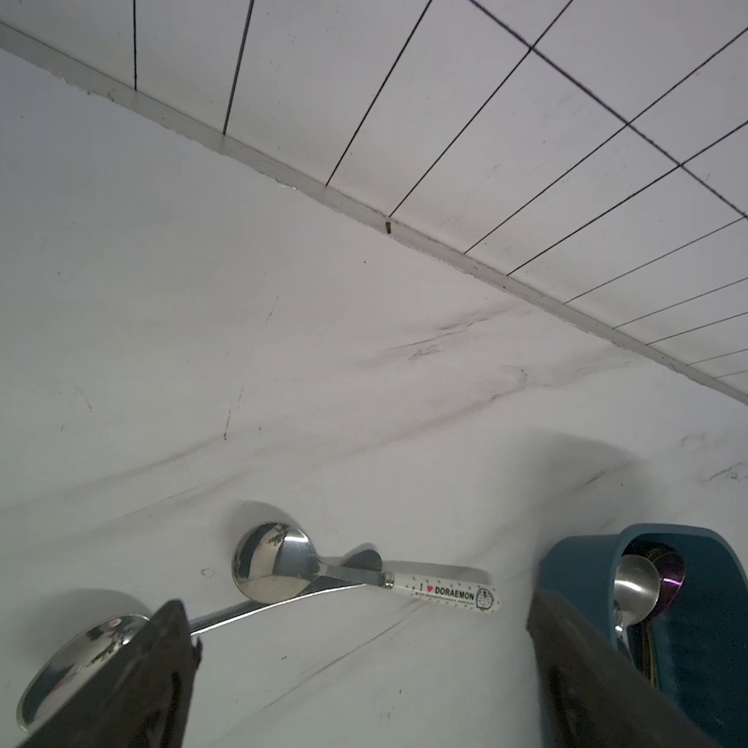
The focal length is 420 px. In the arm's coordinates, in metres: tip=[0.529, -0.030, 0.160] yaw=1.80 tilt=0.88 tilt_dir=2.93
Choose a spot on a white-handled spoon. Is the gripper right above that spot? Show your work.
White-handled spoon: pixel (275, 570)
Spot straight below the gripper: (226, 558)
Gap right in the picture ≈ 0.025 m
Gap up in the picture ≈ -0.006 m
Picture right, in the arm's axes = (cos(yaw), sin(yaw)) = (cos(1.80), sin(1.80)) = (-0.227, 0.974)
Picture up, in the arm's axes = (-sin(yaw), cos(yaw)) = (-0.974, -0.227)
Move = gap right × picture right + gap up × picture up = 0.025 × (-0.227, 0.974) + (-0.006) × (-0.974, -0.227) = (0.000, 0.026) m
Goal = tip + move = (0.529, -0.030) + (0.000, 0.026) = (0.529, -0.004) m
Distance to move = √(0.000² + 0.026²) = 0.026 m
Lined up (within 0.02 m)? 0.026 ≥ 0.02, so no
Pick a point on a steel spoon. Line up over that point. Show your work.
Steel spoon: pixel (83, 660)
Spot straight below the gripper: (226, 558)
Gap right in the picture ≈ -0.058 m
Gap up in the picture ≈ -0.034 m
Picture right, in the arm's axes = (cos(yaw), sin(yaw)) = (cos(1.80), sin(1.80)) = (-0.227, 0.974)
Picture up, in the arm's axes = (-sin(yaw), cos(yaw)) = (-0.974, -0.227)
Move = gap right × picture right + gap up × picture up = -0.058 × (-0.227, 0.974) + (-0.034) × (-0.974, -0.227) = (0.046, -0.049) m
Goal = tip + move = (0.529, -0.030) + (0.046, -0.049) = (0.575, -0.079) m
Distance to move = √(0.046² + (-0.049)²) = 0.067 m
Already lined up (within 0.02 m)? 0.067 ≥ 0.02, so no
